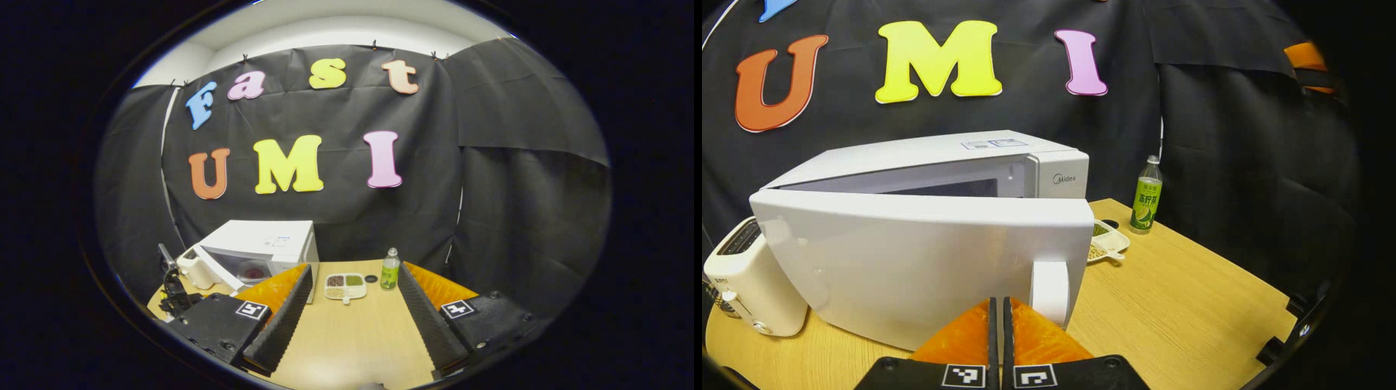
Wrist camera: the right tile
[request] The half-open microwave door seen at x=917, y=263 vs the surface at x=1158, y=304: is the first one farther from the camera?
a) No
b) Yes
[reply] a
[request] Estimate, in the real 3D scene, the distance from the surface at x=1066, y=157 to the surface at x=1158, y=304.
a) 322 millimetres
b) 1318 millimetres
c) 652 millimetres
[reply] a
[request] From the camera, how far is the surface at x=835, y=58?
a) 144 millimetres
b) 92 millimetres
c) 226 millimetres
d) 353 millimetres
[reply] d
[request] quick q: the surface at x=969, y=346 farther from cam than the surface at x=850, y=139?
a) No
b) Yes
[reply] a
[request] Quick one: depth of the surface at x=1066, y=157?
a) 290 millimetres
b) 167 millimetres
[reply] a
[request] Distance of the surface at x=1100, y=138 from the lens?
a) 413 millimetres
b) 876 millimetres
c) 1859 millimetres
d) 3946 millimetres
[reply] b
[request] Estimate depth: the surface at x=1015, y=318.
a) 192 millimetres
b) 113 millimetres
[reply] b
